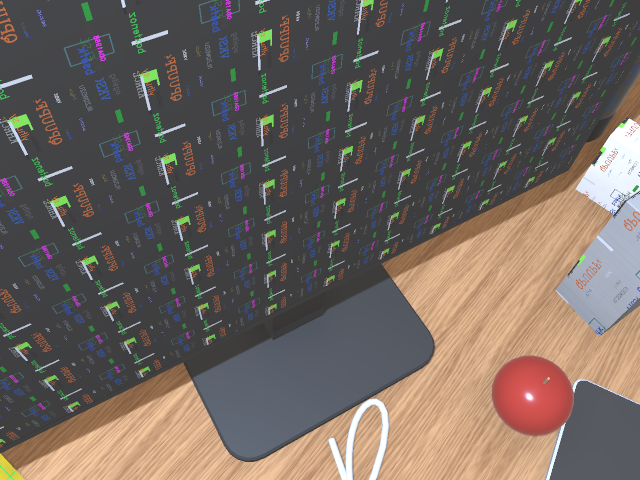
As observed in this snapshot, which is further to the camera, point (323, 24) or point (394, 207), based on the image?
point (394, 207)

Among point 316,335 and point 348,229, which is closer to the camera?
point 348,229

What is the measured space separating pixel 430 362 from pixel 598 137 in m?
0.374

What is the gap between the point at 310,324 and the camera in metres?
0.622

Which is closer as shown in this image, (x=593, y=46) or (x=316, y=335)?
(x=593, y=46)

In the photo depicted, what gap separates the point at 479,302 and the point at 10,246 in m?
0.468

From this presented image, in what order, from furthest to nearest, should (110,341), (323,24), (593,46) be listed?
(593,46)
(110,341)
(323,24)

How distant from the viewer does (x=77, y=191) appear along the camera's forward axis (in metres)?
0.306

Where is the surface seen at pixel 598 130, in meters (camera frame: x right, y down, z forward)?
(0.330, -0.130, 0.764)

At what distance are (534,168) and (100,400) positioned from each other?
42.2 cm

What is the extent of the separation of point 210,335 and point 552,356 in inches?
13.28

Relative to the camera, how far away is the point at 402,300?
64.1 centimetres

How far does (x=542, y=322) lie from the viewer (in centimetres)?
64.7

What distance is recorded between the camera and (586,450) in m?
0.573

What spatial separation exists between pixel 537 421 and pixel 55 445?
0.414m

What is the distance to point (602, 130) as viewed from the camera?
0.771 meters

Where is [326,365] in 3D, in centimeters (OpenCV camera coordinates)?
(0.6, 11.7, 60.1)

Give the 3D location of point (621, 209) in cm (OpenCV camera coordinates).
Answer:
(25.2, -2.5, 53.8)

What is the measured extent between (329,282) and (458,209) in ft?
0.437

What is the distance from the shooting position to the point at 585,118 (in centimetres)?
56.3

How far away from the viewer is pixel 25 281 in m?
0.337

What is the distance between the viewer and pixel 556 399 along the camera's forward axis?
0.541m

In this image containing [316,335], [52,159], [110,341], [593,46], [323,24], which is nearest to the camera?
[52,159]
